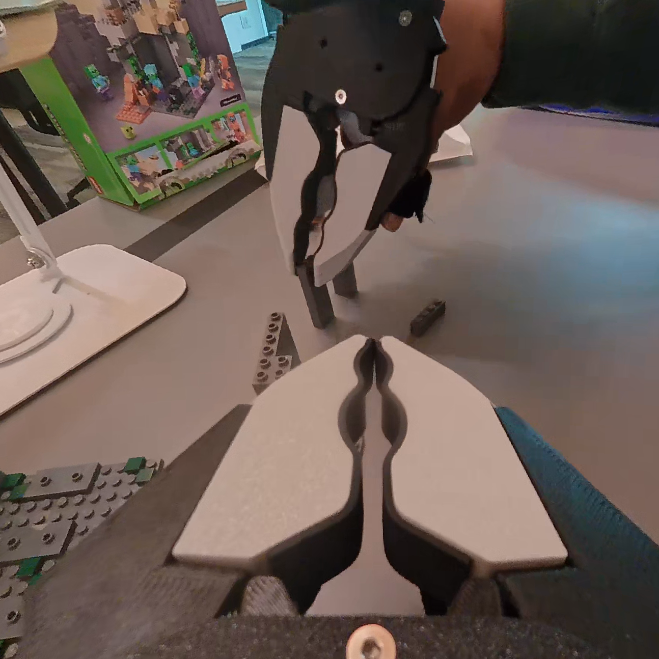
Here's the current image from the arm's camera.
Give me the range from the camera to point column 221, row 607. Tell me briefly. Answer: Roughly 56 millimeters.
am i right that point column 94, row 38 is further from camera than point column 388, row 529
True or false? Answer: True
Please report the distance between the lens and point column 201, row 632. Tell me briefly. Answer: Roughly 49 millimeters from the viewpoint.
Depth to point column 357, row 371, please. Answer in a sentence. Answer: Its depth is about 109 millimeters.
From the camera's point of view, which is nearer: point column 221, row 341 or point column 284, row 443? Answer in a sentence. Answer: I'd say point column 284, row 443.
